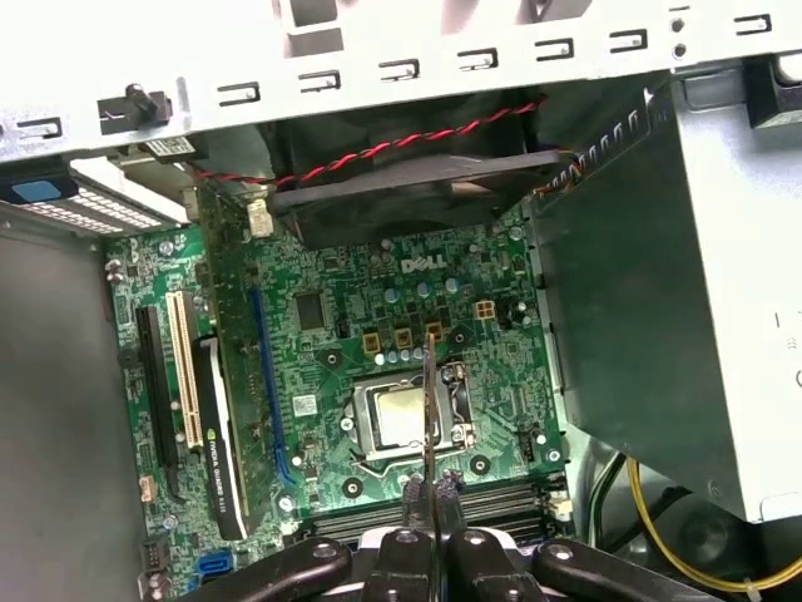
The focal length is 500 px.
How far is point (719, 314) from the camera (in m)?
0.15
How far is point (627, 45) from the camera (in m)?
0.14
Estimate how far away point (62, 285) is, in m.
0.25
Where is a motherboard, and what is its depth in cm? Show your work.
Position in the image: (271, 354)
Edges: (130, 403), (544, 351)
Size in the image = sqrt((544 - 130)^2 + (403 - 351)^2) = 417 px
True size: about 24.2 cm
Depth = focal length * true size / size in the image = 500 * 24.2 / 417 = 29.0 cm
